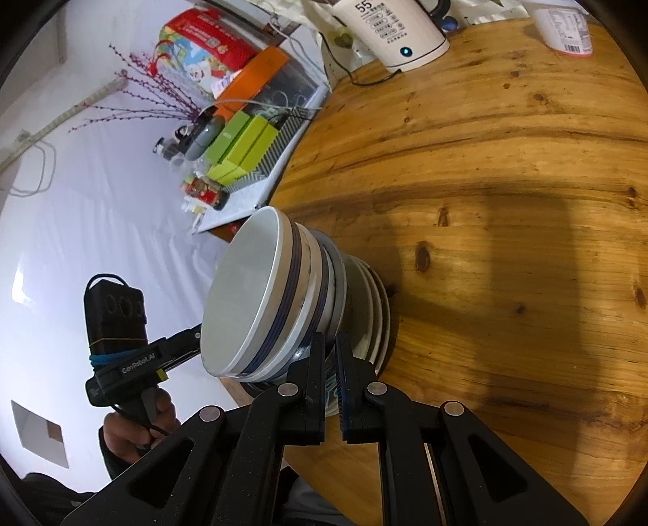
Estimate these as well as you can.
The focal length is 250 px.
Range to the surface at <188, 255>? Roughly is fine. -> 106 centimeters
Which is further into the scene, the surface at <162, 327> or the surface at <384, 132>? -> The surface at <162, 327>
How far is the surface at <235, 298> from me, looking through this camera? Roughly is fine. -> 19 centimeters
